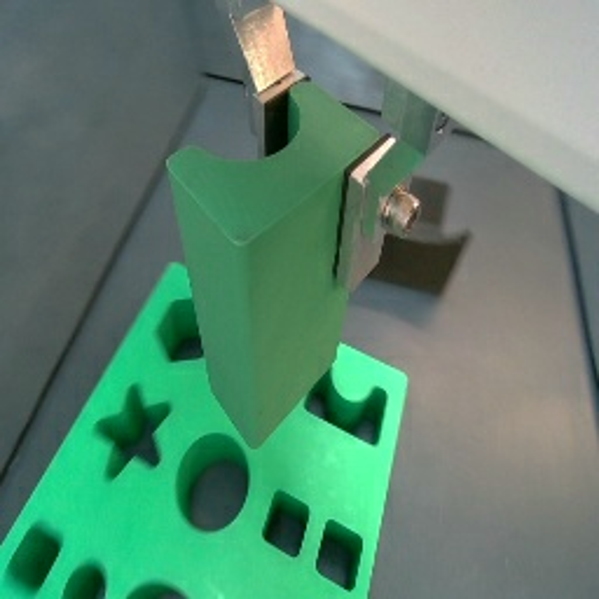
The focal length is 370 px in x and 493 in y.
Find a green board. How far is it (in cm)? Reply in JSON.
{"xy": [118, 515], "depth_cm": 24.8}
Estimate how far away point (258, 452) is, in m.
0.273
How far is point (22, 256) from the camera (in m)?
0.300
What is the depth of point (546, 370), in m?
0.371
